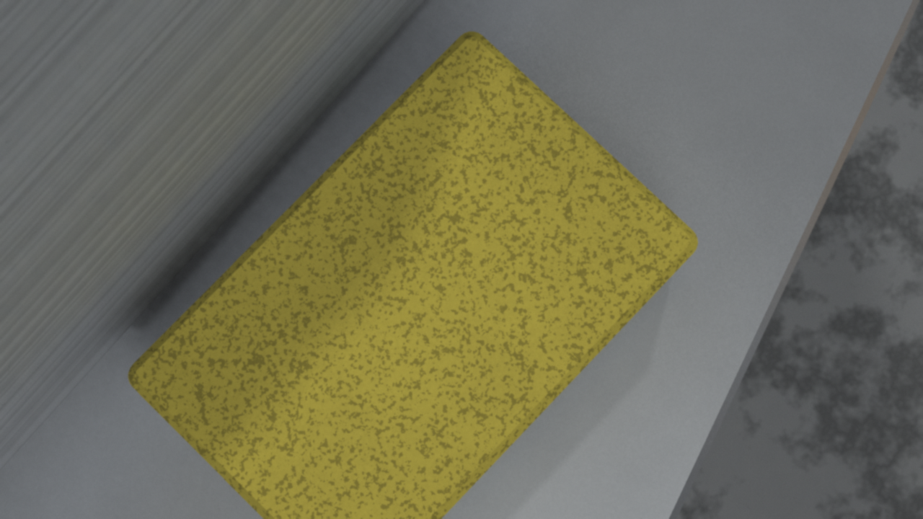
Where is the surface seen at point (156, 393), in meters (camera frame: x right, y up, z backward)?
(-0.065, -0.029, -0.271)

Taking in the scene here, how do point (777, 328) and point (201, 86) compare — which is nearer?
point (201, 86)

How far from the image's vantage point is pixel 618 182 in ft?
0.910

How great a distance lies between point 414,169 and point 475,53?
0.096 ft

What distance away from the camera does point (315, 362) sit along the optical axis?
272mm

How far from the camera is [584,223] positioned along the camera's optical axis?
10.88 inches

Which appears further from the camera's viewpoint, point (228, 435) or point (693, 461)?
point (693, 461)

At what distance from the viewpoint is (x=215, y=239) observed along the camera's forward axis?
309mm

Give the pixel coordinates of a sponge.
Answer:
(415, 302)

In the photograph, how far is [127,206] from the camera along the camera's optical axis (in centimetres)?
24.6

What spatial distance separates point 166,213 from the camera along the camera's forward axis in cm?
26.8

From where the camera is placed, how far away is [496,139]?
0.279m

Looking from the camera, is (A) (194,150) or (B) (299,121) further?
(B) (299,121)

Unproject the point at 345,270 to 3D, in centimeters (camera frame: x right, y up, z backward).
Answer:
(-2.5, -0.2, -27.5)

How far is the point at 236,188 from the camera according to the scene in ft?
0.975

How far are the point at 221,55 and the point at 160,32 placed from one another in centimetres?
2.9
